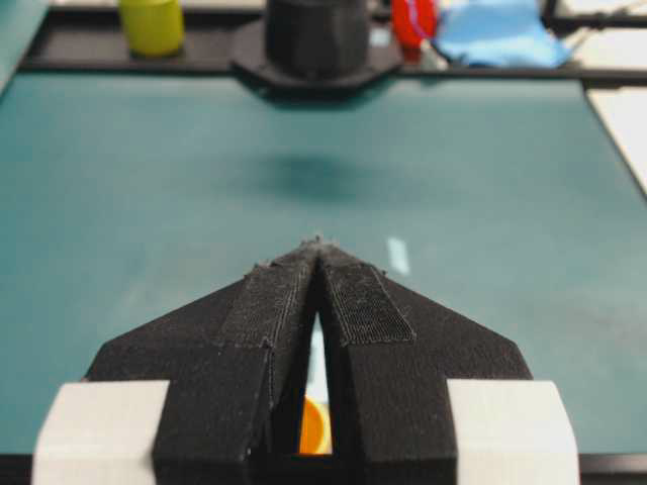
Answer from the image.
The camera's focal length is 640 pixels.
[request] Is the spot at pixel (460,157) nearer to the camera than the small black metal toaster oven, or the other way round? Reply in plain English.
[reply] I can't spot any small black metal toaster oven.
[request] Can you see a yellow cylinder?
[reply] yes
